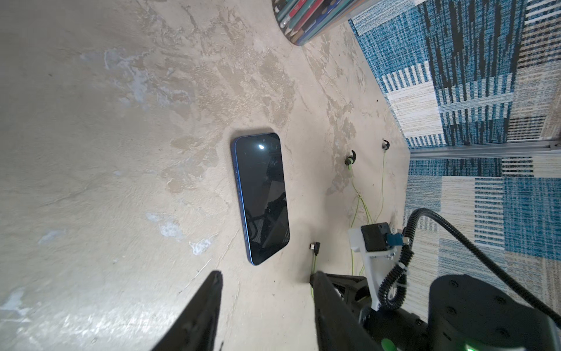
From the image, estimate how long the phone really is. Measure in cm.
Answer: 14.3
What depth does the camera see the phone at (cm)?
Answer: 23.1
